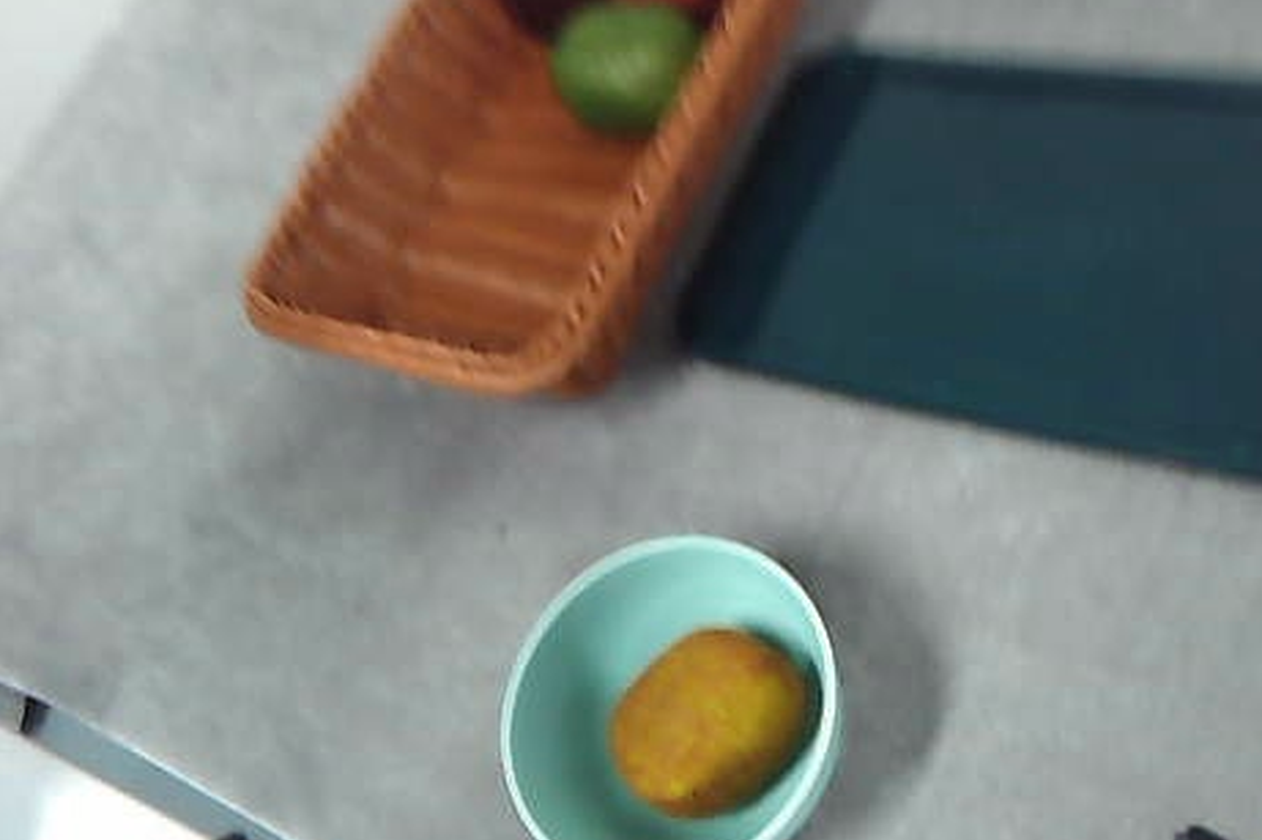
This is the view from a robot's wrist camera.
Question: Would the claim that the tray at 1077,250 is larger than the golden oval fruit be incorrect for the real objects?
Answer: No

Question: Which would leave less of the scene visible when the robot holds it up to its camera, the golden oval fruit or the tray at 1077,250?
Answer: The tray

